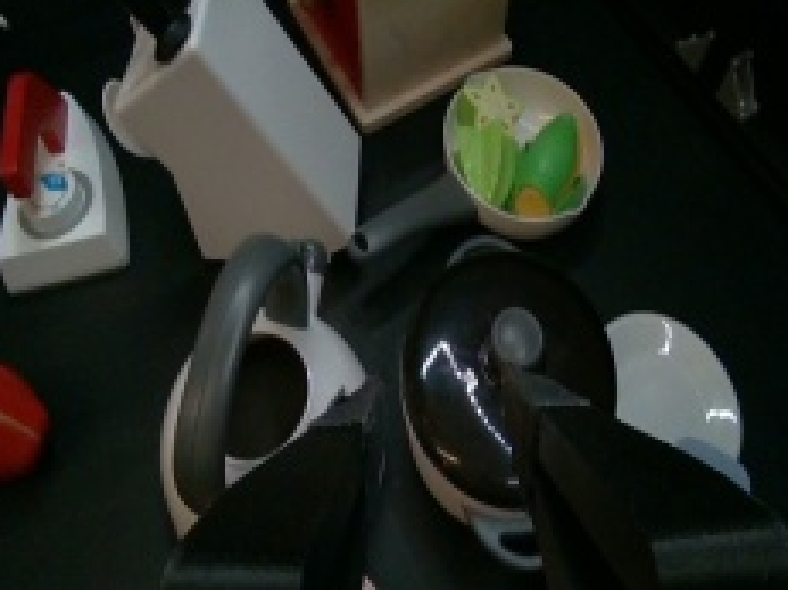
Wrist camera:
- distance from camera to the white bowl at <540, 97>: 422 mm.
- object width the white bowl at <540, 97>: 115 mm.
